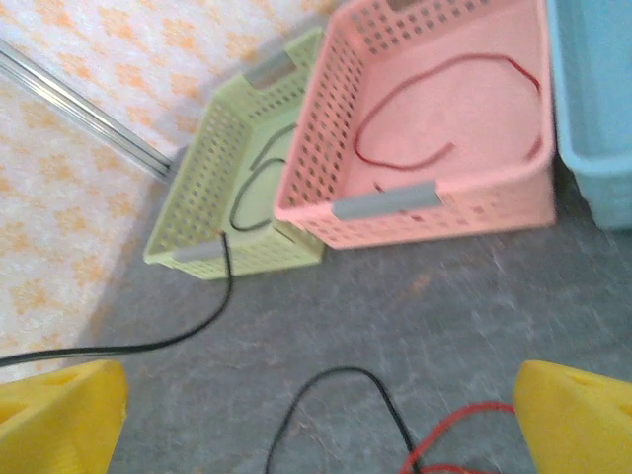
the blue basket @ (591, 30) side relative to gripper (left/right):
right
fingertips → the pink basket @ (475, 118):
13 inches
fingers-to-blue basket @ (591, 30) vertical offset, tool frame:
up by 3 inches
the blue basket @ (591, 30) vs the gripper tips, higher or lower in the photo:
higher
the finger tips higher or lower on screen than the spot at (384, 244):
lower
